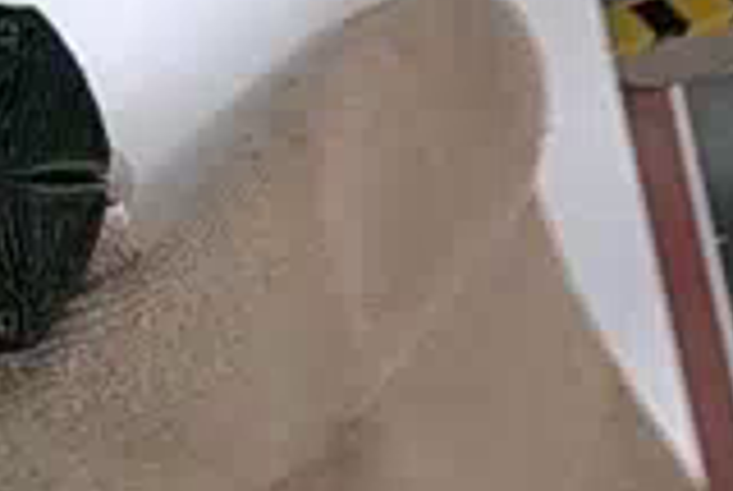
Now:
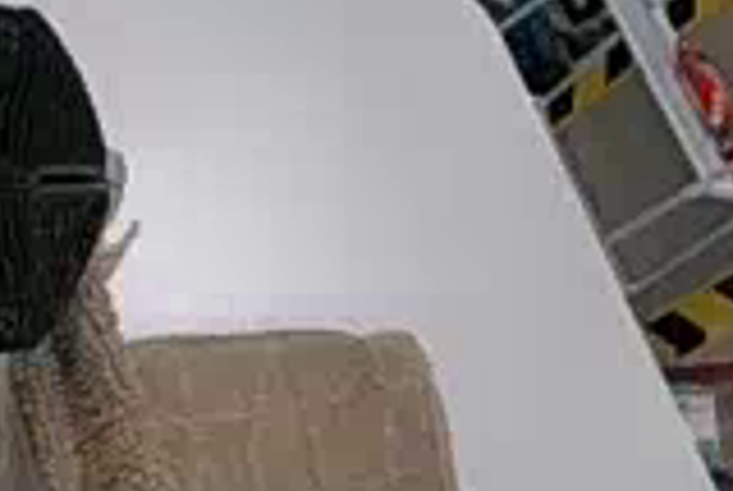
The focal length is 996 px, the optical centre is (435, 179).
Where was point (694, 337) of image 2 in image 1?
hidden
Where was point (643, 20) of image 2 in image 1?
out of view
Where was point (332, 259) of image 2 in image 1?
out of view
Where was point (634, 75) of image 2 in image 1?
out of view
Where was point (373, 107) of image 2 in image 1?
out of view
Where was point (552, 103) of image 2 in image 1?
out of view
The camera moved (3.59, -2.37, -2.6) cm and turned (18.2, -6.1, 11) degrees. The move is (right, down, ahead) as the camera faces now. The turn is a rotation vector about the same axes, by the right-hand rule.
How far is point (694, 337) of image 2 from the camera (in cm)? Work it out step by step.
Match in image 1: hidden, so can't triangulate
Depth by eye ≈ 221.4 cm
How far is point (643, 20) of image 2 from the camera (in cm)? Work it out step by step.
Match in image 1: out of view, so can't triangulate
Depth by eye ≈ 207.7 cm
